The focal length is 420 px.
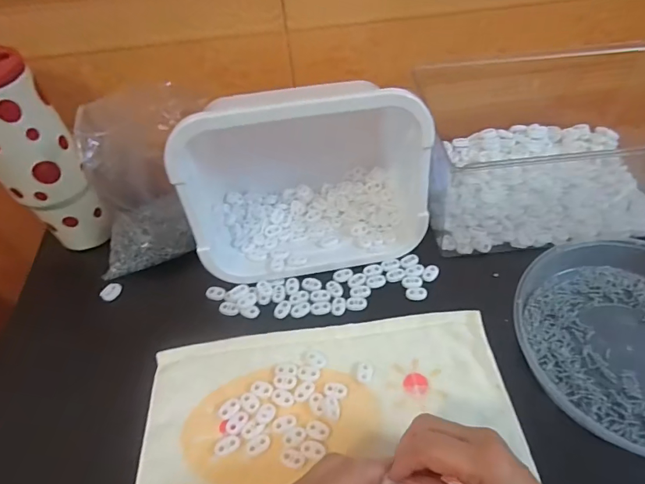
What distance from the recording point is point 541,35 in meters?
0.525

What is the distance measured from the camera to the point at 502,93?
2.047 ft

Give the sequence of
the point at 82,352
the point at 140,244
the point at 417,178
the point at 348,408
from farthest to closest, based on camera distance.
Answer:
the point at 82,352 > the point at 140,244 > the point at 417,178 > the point at 348,408

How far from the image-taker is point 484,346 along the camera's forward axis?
16.00 inches

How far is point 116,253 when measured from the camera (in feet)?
1.698

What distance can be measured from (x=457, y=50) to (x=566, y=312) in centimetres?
34.2

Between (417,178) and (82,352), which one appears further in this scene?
(82,352)

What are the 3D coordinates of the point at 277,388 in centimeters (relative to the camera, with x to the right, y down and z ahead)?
(-4.2, 14.1, 39.4)

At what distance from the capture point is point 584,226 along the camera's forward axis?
0.491 m

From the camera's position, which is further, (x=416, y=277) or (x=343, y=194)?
(x=343, y=194)

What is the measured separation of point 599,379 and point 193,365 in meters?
0.397

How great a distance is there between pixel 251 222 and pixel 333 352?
0.204 meters

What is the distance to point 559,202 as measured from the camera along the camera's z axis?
50.7cm

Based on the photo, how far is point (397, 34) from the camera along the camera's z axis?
0.530 m

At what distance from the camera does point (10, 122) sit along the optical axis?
428 millimetres

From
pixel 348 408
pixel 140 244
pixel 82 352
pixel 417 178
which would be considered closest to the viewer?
pixel 348 408

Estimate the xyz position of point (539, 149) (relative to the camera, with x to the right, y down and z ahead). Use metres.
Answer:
(0.285, -0.119, 0.545)

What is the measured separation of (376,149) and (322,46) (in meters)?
0.134

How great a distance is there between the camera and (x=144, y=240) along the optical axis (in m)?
0.509

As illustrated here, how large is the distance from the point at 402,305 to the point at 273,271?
152mm

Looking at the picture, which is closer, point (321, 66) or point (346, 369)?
point (346, 369)

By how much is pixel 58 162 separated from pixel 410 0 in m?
0.431

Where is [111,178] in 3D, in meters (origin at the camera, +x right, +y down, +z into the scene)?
(-0.211, -0.062, 0.448)
